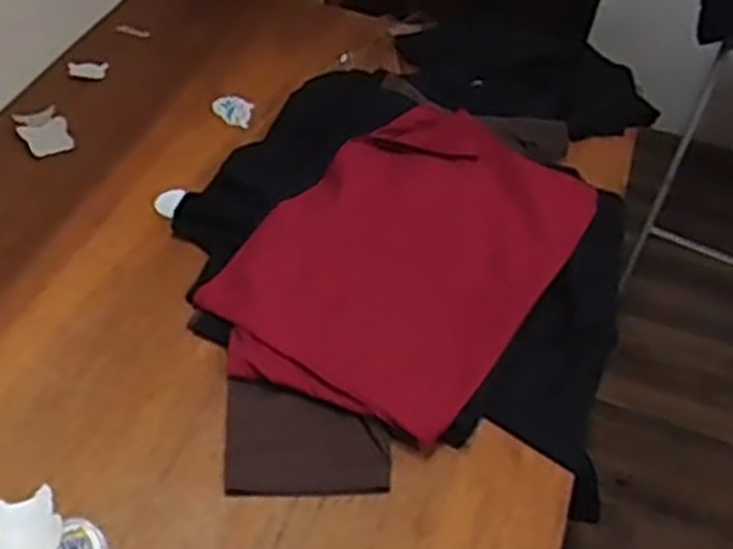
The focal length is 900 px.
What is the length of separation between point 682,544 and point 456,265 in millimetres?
1005

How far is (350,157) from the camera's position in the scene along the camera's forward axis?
1204 millimetres

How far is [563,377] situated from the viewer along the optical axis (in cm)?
111.8

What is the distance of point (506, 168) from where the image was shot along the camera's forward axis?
124.7cm

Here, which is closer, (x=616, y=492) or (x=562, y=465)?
(x=562, y=465)

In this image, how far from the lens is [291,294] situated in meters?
1.010

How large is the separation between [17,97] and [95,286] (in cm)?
40.0

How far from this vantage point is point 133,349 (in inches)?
40.58

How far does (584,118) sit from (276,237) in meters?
0.771

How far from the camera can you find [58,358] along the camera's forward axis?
1.003 m

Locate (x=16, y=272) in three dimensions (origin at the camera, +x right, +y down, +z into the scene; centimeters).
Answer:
(-42.8, -0.2, 108.8)

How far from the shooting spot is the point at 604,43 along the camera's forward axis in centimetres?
276.1

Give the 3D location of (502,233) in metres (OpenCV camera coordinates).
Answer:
(0.173, -0.052, 1.165)

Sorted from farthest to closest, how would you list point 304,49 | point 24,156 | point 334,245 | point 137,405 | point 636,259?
point 636,259 → point 304,49 → point 24,156 → point 334,245 → point 137,405

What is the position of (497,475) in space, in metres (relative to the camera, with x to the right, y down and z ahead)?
(0.139, 0.214, 0.971)

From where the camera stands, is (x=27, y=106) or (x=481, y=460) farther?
(x=27, y=106)

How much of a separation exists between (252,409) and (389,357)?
16.3 cm

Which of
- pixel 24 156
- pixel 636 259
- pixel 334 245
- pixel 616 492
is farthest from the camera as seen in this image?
pixel 636 259

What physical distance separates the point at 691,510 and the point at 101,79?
1473 millimetres

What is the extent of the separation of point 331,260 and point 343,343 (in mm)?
116

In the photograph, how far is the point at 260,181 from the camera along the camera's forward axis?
1.136m

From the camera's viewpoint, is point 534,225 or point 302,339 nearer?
point 302,339

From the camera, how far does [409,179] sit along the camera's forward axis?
119.4 centimetres
